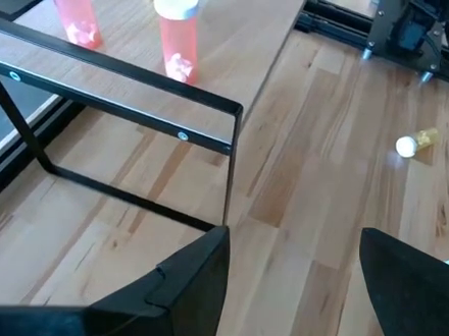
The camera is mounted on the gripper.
Q1. Please state whether the red-pink bottle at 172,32 is down or up from the white cap at 406,144 in the image frame.
A1. Up.

Q2. The white cap at 406,144 stays put; if you carried the red-pink bottle there, would you move it right or left across the image?
A2. Right.

Q3. would the white cap at 406,144 travel farther from the camera or closer to it on its way to the red-pink bottle?
A3. Closer.

